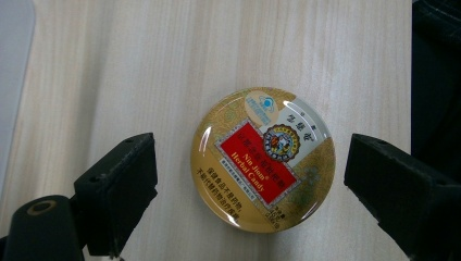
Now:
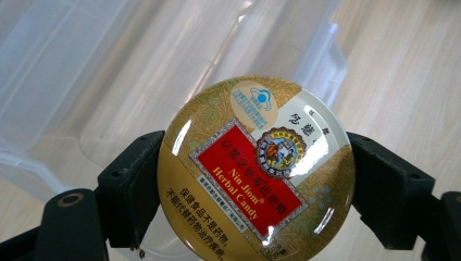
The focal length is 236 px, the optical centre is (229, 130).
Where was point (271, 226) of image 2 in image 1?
moved
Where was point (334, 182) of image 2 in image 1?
moved
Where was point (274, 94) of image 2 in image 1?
moved
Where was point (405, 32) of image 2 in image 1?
[177, 27]
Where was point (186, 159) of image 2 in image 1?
moved
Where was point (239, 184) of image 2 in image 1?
moved
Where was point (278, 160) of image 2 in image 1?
moved
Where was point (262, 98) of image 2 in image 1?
moved
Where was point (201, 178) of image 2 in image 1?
moved
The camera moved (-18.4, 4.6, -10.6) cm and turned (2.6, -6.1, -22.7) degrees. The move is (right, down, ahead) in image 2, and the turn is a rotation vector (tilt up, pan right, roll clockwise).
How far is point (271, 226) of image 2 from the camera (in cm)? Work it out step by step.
Match in image 1: it moved, so can't triangulate
Depth by eye ≈ 7.5 cm
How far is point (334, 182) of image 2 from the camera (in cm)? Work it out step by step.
Match in image 1: it moved, so can't triangulate
Depth by eye ≈ 7.5 cm
